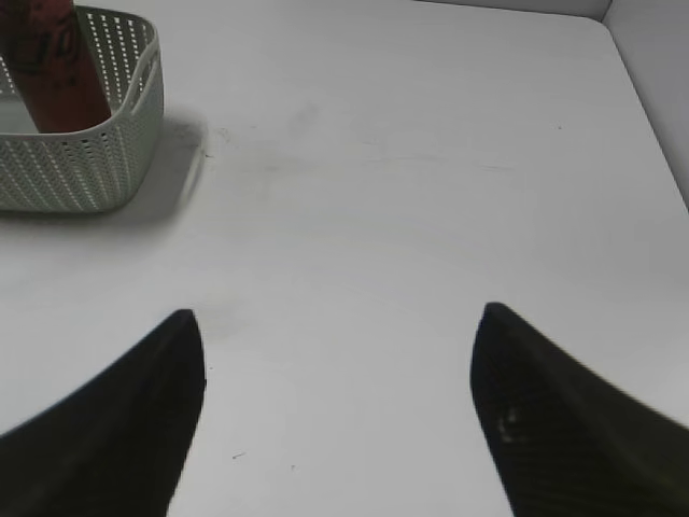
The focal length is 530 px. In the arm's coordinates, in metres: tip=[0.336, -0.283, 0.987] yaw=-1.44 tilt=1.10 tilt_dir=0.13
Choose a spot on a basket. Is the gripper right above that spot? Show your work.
Basket: pixel (97, 162)
Going straight down, the gripper lands: below the image
Offset right in the image ≈ -0.148 m
Offset up in the image ≈ 0.192 m
Image right, in the arm's axes = (cos(yaw), sin(yaw)) = (cos(-1.44), sin(-1.44)) = (0.130, -0.991)
Image up, in the arm's axes = (-sin(yaw), cos(yaw)) = (0.991, 0.130)
Move = offset right × image right + offset up × image up = -0.148 × (0.130, -0.991) + 0.192 × (0.991, 0.130) = (0.171, 0.172) m
New position = tip + move = (0.336, -0.283) + (0.171, 0.172) = (0.507, -0.111) m
Distance to move = √(0.171² + 0.172²) = 0.243 m
Lined up (within 0.02 m)? 0.243 ≥ 0.02, so no
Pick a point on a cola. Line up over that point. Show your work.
Cola: pixel (59, 65)
Going straight down, the gripper lands: below the image
Offset right in the image ≈ -0.172 m
Offset up in the image ≈ 0.241 m
Image right, in the arm's axes = (cos(yaw), sin(yaw)) = (cos(-1.44), sin(-1.44)) = (0.130, -0.991)
Image up, in the arm's axes = (-sin(yaw), cos(yaw)) = (0.991, 0.130)
Move = offset right × image right + offset up × image up = -0.172 × (0.130, -0.991) + 0.241 × (0.991, 0.130) = (0.216, 0.202) m
New position = tip + move = (0.336, -0.283) + (0.216, 0.202) = (0.552, -0.081) m
Distance to move = √(0.216² + 0.202²) = 0.296 m
Already lined up (within 0.02 m)? 0.296 ≥ 0.02, so no
